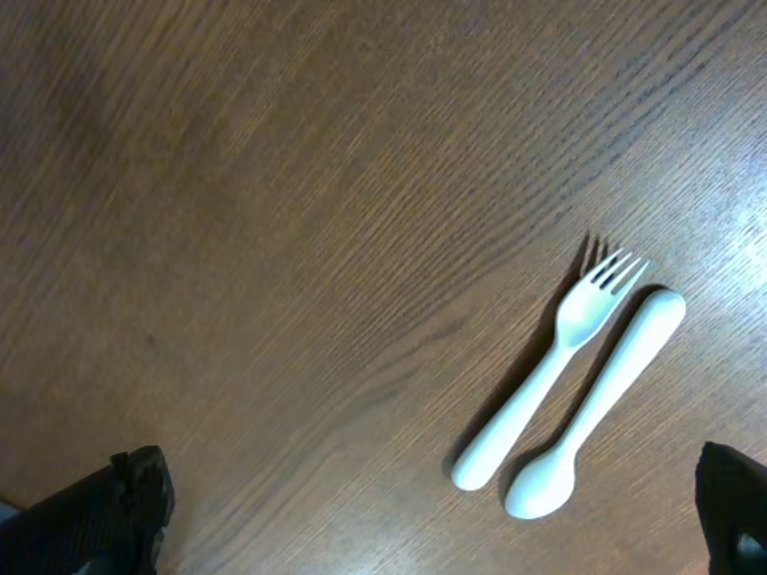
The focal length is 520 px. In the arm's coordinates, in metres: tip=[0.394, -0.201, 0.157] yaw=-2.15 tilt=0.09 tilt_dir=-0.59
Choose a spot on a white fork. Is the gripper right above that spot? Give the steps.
White fork: pixel (587, 309)
Spot straight below the gripper: (422, 246)
Error right in the picture ≈ 0.081 m
Error up in the picture ≈ -0.029 m
Picture right, in the arm's axes = (cos(yaw), sin(yaw)) = (cos(-2.15), sin(-2.15)) = (-0.547, -0.837)
Picture up, in the arm's axes = (-sin(yaw), cos(yaw)) = (0.837, -0.547)
Move = error right × picture right + error up × picture up = 0.081 × (-0.547, -0.837) + (-0.029) × (0.837, -0.547) = (-0.069, -0.052) m
Target = tip + move = (0.394, -0.201) + (-0.069, -0.052) = (0.325, -0.253) m
Distance to move = √((-0.069)² + (-0.052)²) = 0.086 m
Lined up (within 0.02 m)? 0.086 ≥ 0.02, so no
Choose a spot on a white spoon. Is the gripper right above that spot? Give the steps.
White spoon: pixel (544, 481)
Spot straight below the gripper: (422, 246)
Error right in the picture ≈ 0.070 m
Error up in the picture ≈ -0.134 m
Picture right, in the arm's axes = (cos(yaw), sin(yaw)) = (cos(-2.15), sin(-2.15)) = (-0.547, -0.837)
Picture up, in the arm's axes = (-sin(yaw), cos(yaw)) = (0.837, -0.547)
Move = error right × picture right + error up × picture up = 0.070 × (-0.547, -0.837) + (-0.134) × (0.837, -0.547) = (-0.150, 0.015) m
Target = tip + move = (0.394, -0.201) + (-0.150, 0.015) = (0.244, -0.186) m
Distance to move = √((-0.150)² + 0.015²) = 0.151 m
Lined up (within 0.02 m)? 0.151 ≥ 0.02, so no
